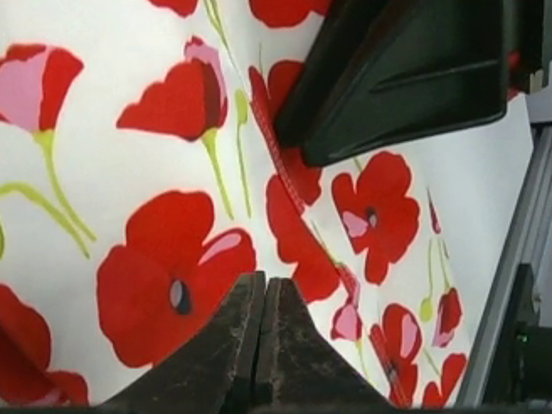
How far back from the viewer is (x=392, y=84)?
24.0cm

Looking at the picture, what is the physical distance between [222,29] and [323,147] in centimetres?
5.8

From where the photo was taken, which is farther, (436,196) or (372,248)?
(436,196)

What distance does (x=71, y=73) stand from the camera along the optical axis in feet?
0.556

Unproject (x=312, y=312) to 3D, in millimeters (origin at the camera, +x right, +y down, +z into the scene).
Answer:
(14, 42, 260)

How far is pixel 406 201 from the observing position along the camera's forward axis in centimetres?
32.7

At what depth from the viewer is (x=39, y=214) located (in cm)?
16.1

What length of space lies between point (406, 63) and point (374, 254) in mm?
101

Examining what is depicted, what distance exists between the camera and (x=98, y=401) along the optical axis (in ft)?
0.566

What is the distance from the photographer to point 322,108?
0.799ft

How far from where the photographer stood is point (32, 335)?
6.20 inches

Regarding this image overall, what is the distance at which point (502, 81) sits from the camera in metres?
0.245

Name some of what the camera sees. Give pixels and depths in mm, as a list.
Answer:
- flowered cloth (84, 5): 173 mm

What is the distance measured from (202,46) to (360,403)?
15.5cm

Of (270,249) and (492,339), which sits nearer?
(270,249)

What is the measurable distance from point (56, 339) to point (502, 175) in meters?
0.501

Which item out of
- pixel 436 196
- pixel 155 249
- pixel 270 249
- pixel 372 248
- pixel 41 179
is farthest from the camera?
pixel 436 196

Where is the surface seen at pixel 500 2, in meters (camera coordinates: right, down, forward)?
(0.079, -0.072, 0.229)
